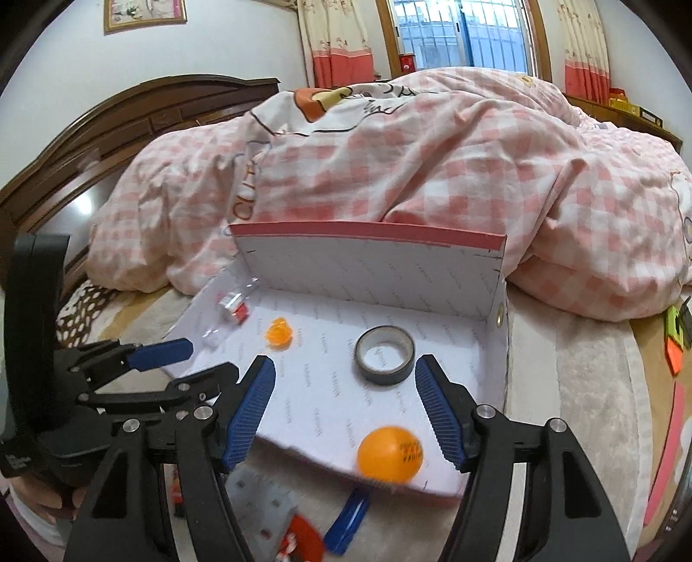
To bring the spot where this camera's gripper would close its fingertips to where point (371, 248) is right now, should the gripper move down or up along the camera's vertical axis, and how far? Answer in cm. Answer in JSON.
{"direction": "up", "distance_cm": 7.1}

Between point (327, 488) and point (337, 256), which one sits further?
point (337, 256)

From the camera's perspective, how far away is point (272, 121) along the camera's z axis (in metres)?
0.28

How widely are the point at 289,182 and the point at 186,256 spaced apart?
191 millimetres

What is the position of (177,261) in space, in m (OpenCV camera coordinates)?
(-0.263, -0.045, 0.352)

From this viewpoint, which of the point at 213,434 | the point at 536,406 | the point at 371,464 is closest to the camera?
the point at 213,434

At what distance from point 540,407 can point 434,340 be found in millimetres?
110

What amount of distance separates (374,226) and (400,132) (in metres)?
0.10

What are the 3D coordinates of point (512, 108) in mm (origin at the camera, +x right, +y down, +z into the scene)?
(162, -178, 175)

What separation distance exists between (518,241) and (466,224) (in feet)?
0.16

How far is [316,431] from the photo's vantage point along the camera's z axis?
175 mm

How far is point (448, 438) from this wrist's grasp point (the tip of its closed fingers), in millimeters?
67

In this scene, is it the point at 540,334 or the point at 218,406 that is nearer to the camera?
the point at 218,406

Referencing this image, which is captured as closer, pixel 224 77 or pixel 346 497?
pixel 346 497

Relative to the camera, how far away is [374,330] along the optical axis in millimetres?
216

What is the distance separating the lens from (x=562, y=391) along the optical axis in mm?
148

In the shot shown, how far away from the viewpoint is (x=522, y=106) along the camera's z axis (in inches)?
6.76

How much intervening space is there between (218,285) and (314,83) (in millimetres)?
2504

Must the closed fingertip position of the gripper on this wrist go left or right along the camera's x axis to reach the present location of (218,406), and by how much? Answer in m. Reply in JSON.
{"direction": "left", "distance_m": 0.043}

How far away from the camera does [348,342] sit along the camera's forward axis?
23.3 centimetres

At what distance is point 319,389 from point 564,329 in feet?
0.76

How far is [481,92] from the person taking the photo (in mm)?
342

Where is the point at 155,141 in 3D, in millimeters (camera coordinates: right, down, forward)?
(-388, -303, 372)

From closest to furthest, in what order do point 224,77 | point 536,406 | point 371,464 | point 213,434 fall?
point 213,434 → point 371,464 → point 536,406 → point 224,77

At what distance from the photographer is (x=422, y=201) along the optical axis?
0.658 feet

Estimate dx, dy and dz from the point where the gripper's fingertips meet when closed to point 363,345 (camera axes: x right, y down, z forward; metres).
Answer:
(0.012, 0.007, 0.081)

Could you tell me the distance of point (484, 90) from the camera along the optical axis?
0.34 m
